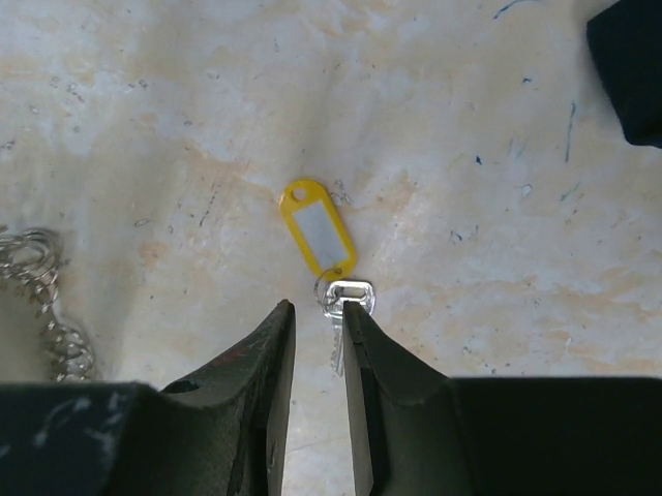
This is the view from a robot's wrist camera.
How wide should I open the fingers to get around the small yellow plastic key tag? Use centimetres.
2.2
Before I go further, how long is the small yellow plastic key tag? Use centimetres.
4.9
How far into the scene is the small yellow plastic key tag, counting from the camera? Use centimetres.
17.8
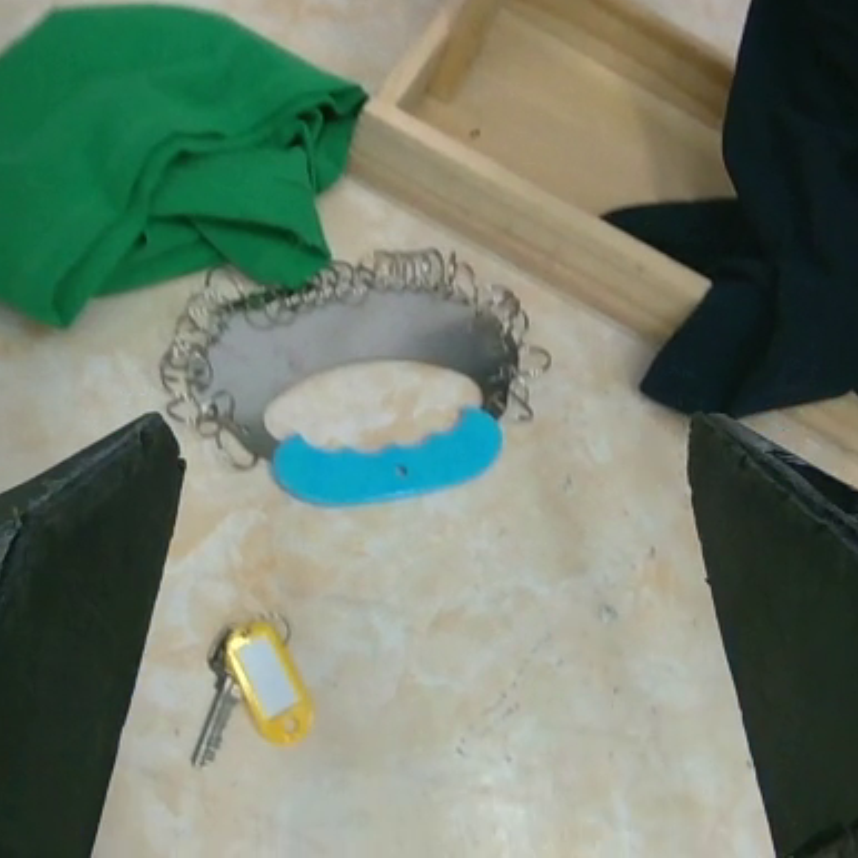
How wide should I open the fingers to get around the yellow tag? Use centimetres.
2.3
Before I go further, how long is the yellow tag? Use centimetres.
4.8
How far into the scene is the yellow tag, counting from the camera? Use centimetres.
34.0
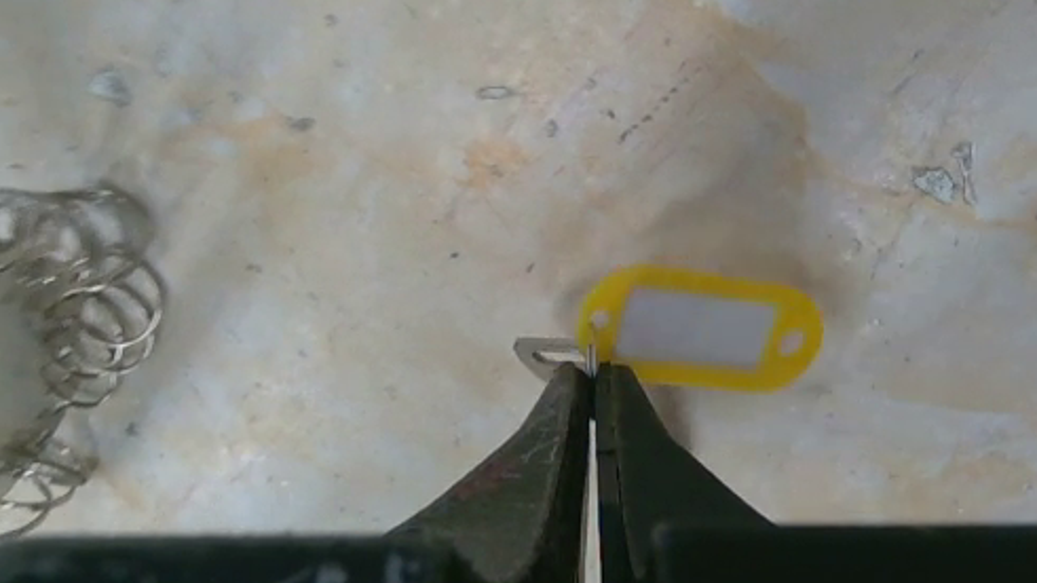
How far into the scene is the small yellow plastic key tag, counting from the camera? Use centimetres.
17.0
